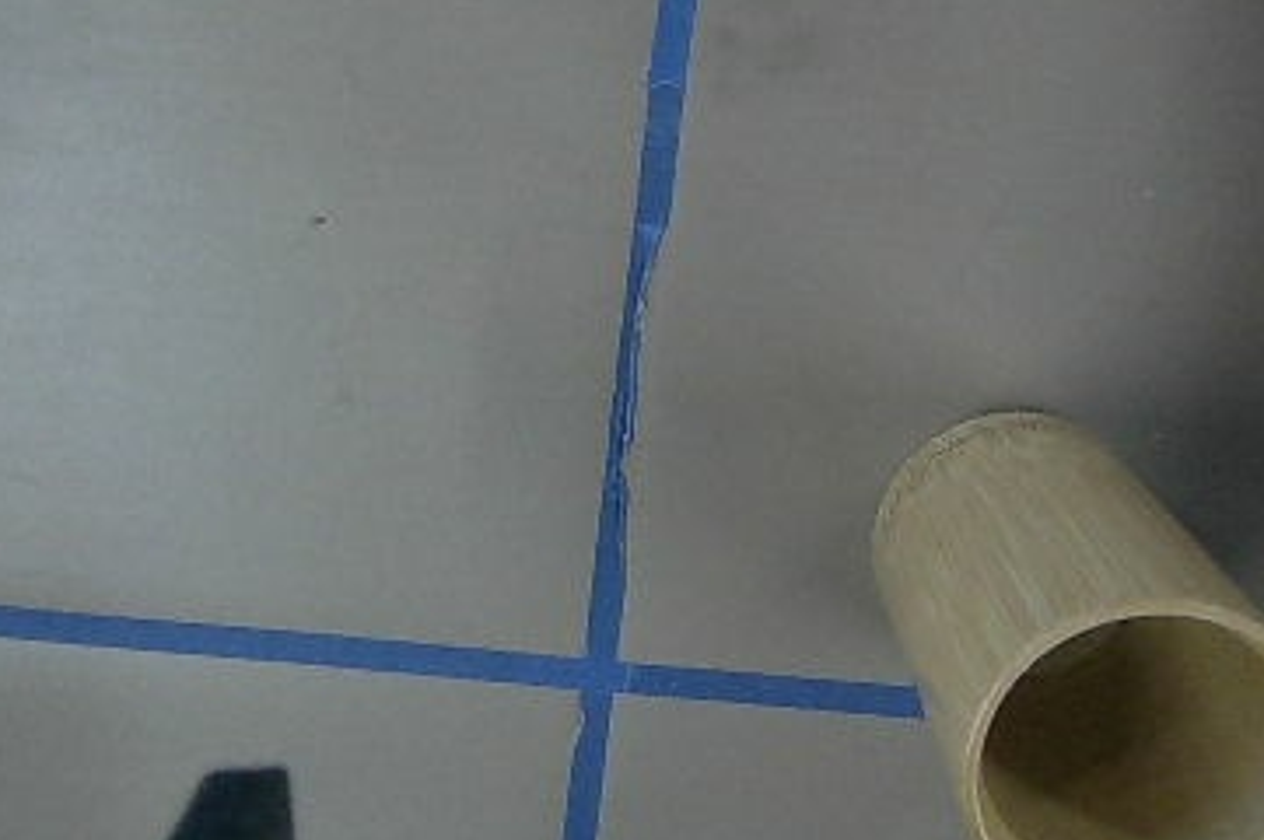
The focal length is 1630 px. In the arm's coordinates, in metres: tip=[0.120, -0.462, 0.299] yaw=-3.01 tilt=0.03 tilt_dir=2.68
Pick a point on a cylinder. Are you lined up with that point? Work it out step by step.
Cylinder: pixel (1122, 712)
Going straight down, the gripper lands at: (680, 277)
Gap right in the image ≈ 0.114 m
Gap up in the image ≈ -0.113 m
Image right, in the arm's axes = (cos(yaw), sin(yaw)) = (cos(-3.01), sin(-3.01)) = (-0.991, -0.131)
Image up, in the arm's axes = (-sin(yaw), cos(yaw)) = (0.131, -0.991)
Move = gap right * image right + gap up * image up = 0.114 * (-0.991, -0.131) + (-0.113) * (0.131, -0.991) = (-0.128, 0.097) m
Target = tip + move = (0.120, -0.462) + (-0.128, 0.097) = (-0.008, -0.365) m
Length of the move = sqrt((-0.128)^2 + 0.097^2) = 0.161 m
Lined up (within 0.02 m)? 0.161 >= 0.02, so no
